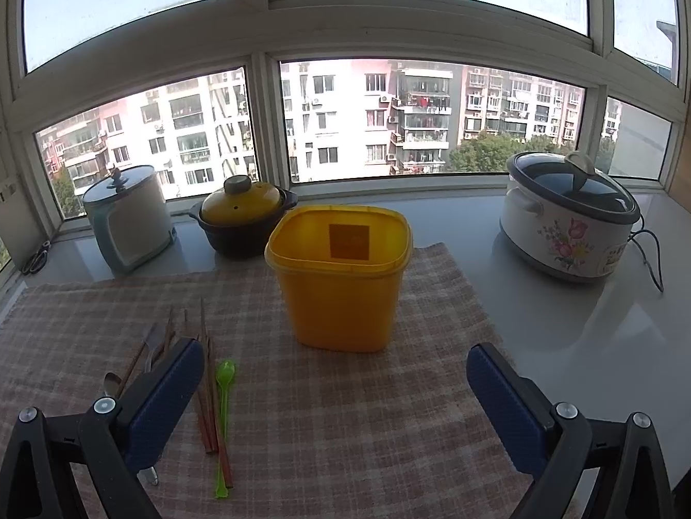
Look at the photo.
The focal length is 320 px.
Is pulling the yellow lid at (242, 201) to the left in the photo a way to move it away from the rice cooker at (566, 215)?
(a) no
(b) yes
b
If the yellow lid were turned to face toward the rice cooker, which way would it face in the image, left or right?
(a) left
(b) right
b
